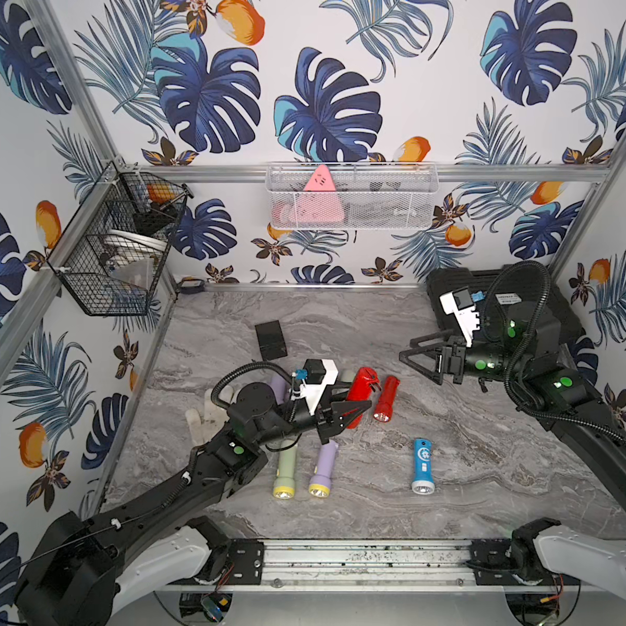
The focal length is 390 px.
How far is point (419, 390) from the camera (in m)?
1.01
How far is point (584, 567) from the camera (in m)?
0.56
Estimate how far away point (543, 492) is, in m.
0.85
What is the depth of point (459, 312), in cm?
61.5
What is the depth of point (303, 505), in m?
0.83
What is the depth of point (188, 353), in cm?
108.6
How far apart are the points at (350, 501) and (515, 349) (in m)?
0.50
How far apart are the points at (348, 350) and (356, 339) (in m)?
0.04
